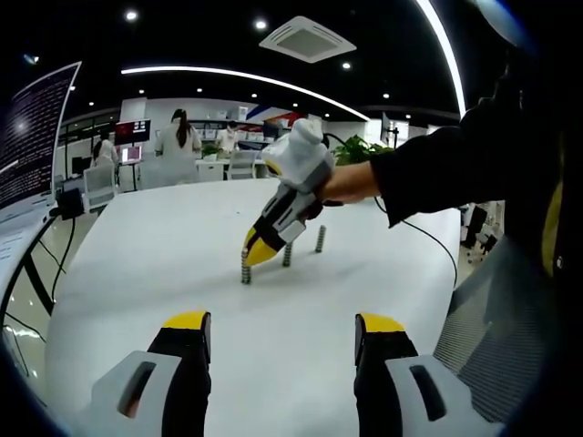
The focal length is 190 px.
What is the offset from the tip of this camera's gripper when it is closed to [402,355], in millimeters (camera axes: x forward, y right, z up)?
(-60, 44, 5)

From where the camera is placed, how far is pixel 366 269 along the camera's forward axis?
34.6 cm

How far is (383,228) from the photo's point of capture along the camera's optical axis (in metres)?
0.572

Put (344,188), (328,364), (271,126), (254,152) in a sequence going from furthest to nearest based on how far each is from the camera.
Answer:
(271,126) > (254,152) > (344,188) > (328,364)

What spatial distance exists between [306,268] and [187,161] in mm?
1310

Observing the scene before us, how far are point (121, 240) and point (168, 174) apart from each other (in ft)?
3.099

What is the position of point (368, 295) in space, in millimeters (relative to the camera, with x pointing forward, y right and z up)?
(275, 131, -110)

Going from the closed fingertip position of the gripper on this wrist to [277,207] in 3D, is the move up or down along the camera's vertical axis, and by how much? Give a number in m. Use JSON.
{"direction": "up", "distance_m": 0.087}

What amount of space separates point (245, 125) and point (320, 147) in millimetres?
5594

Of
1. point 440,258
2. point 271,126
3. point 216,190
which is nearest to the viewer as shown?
point 440,258

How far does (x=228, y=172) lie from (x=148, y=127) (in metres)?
1.613

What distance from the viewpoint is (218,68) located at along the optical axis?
251.1cm

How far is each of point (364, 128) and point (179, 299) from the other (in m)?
6.388

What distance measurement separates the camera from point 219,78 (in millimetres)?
3621

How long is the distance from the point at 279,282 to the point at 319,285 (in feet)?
0.211

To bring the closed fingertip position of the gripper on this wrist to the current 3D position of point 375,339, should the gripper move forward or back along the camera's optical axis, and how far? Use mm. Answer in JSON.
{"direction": "back", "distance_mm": 43}

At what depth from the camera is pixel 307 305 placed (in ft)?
0.825

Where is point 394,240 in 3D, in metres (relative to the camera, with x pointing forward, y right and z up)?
(0.486, 0.308, -0.040)

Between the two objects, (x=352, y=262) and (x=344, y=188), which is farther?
(x=352, y=262)

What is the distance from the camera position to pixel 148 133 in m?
2.189

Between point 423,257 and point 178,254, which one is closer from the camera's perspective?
point 178,254

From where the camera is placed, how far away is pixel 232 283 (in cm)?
28.0

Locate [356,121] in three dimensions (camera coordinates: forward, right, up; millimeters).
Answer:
(5254, 2252, 3399)

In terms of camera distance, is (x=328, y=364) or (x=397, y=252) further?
(x=397, y=252)

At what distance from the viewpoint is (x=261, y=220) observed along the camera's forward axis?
281 millimetres

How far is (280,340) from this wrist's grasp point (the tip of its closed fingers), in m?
0.106

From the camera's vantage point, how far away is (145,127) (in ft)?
6.945
